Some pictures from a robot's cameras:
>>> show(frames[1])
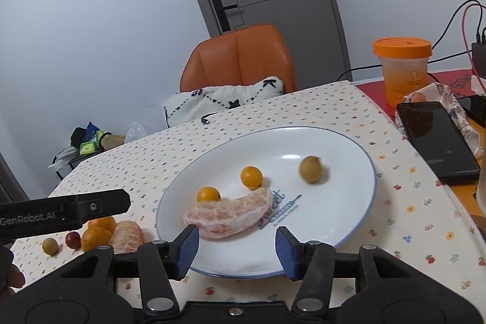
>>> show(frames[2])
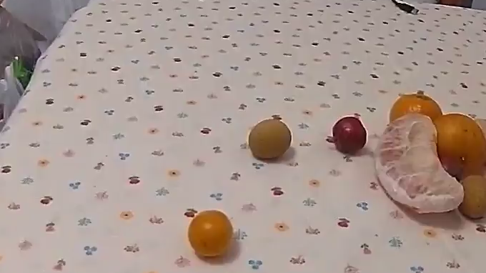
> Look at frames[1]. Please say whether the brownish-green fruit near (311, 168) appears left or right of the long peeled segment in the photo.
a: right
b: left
a
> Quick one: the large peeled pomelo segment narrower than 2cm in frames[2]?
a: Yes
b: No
b
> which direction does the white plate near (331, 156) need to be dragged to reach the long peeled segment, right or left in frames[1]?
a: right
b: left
b
